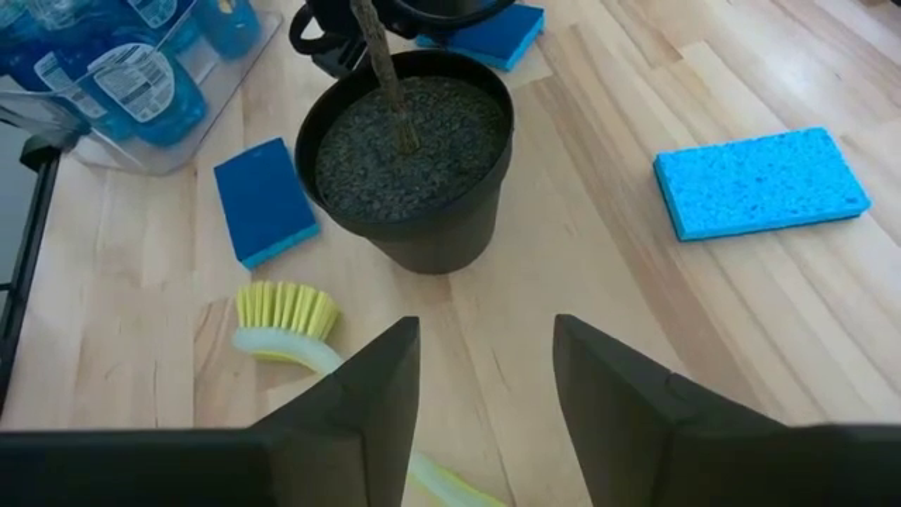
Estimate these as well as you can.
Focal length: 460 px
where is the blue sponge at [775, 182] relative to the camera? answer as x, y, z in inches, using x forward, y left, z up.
[10.9, -8.0, 1.8]
